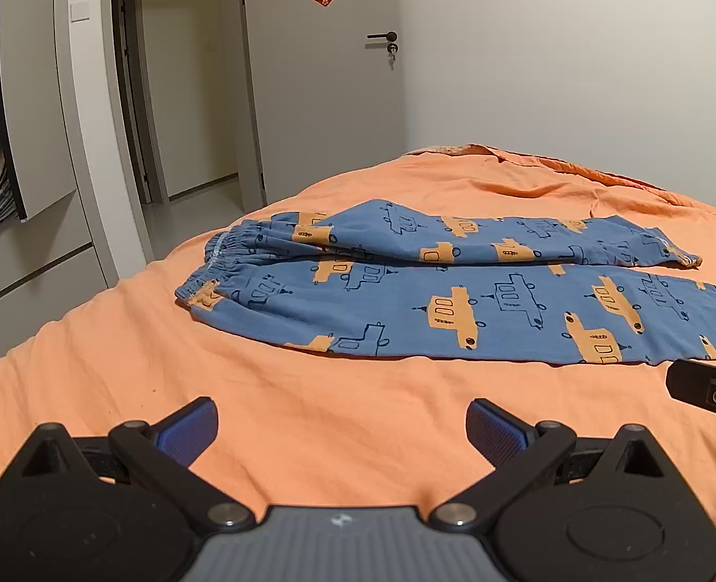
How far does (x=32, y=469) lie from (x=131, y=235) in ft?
6.10

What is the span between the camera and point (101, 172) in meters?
1.36

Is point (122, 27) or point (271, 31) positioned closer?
point (271, 31)

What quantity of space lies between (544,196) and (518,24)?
4.640ft

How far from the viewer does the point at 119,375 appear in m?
0.26

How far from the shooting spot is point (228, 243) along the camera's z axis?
0.46 metres

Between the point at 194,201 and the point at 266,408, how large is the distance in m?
3.09

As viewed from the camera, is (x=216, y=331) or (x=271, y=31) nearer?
(x=216, y=331)

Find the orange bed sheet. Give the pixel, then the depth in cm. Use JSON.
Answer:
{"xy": [286, 395], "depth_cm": 25.1}

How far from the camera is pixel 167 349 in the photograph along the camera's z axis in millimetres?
291

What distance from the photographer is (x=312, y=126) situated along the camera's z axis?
2034mm

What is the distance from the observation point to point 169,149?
2.91 metres

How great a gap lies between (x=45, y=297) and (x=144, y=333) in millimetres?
1505

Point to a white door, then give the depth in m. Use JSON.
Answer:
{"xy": [328, 101], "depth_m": 1.943}

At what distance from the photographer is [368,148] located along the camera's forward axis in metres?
2.06

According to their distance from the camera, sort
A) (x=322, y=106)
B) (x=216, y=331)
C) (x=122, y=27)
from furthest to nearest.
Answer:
(x=122, y=27) → (x=322, y=106) → (x=216, y=331)

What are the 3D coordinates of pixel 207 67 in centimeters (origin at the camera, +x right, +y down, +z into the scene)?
(-128.7, -197.4, 280.0)

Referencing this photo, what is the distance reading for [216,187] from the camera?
3.14 meters

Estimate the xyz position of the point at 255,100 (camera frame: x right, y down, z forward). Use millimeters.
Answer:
(-580, -1106, 1991)
